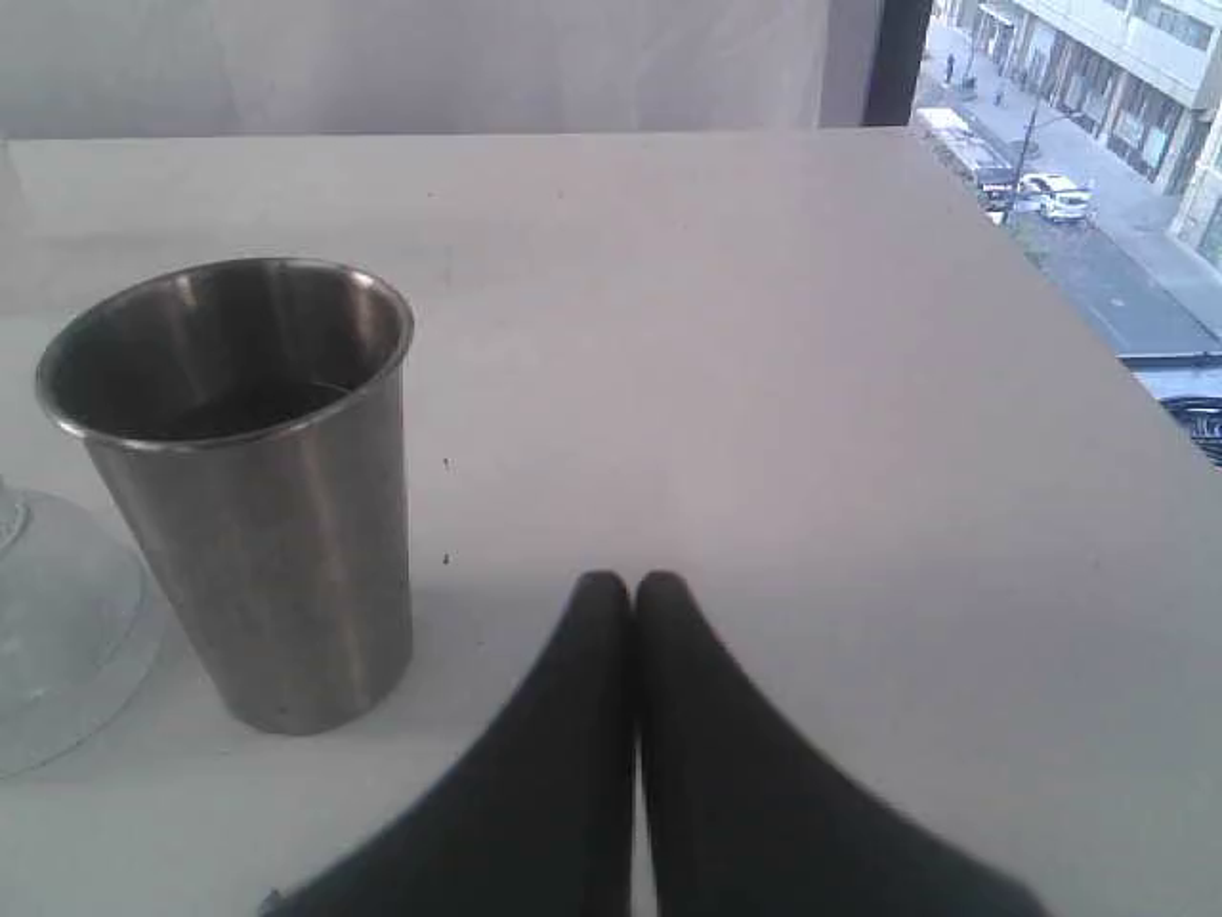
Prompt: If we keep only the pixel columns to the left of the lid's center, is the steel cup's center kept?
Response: no

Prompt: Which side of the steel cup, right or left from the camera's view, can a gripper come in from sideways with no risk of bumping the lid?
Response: right

